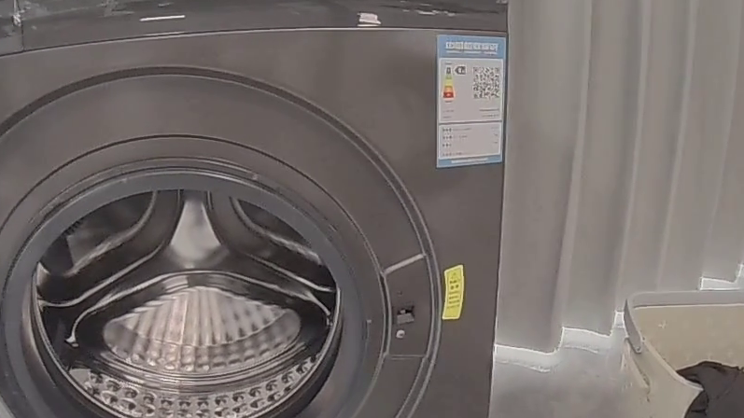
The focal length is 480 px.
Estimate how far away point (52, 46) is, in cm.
27.0
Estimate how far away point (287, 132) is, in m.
0.355
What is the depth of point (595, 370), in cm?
109.1
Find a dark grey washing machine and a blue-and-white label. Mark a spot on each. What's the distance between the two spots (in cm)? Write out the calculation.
Dark grey washing machine: pixel (168, 142), depth ~ 32.9 cm
Blue-and-white label: pixel (473, 62), depth ~ 38.8 cm
Gap across the image ~ 24.1 cm
Depth gap = 38.8 - 32.9 = 5.9 cm
Total distance = sqrt(gap across the image**2 + depth gap**2) = sqrt(24.1**2 + 5.9**2) = 24.8 cm
